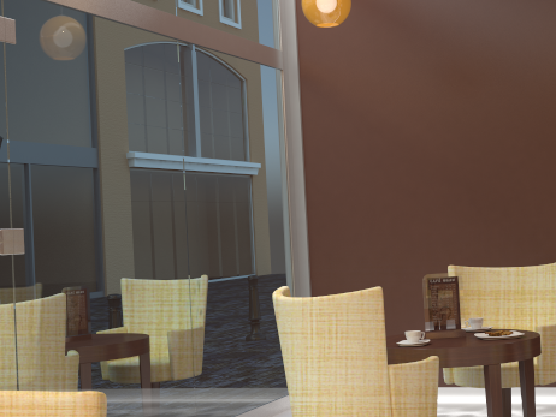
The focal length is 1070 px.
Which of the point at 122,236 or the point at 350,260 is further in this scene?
the point at 350,260

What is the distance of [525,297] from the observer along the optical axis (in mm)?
6364

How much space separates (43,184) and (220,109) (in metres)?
1.98

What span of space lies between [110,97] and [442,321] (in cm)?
217

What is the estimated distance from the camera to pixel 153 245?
6.24 m

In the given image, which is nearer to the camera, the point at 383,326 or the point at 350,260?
the point at 383,326

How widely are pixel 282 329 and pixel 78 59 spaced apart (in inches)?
75.0

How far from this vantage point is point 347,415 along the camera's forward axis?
180 inches

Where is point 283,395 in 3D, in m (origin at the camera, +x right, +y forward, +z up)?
(0.04, 7.72, -1.35)

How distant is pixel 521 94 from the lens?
7.37m

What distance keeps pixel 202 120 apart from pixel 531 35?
239cm

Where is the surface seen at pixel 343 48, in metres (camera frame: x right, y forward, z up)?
(0.49, 7.96, 1.20)

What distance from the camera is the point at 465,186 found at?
24.8ft

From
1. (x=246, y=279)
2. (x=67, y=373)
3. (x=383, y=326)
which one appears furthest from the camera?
(x=246, y=279)

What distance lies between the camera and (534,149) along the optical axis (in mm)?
7332

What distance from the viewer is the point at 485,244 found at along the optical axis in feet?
24.6

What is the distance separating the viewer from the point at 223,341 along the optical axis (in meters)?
6.94

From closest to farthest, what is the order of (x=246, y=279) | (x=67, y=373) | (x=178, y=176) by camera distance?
(x=67, y=373) → (x=178, y=176) → (x=246, y=279)

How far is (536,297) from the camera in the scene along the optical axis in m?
6.30

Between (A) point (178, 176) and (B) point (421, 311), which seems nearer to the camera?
(A) point (178, 176)

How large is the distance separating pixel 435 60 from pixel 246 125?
1.46m

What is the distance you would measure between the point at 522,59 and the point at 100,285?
3.44m

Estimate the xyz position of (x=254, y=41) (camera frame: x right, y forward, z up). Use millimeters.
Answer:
(-165, 7628, 1195)
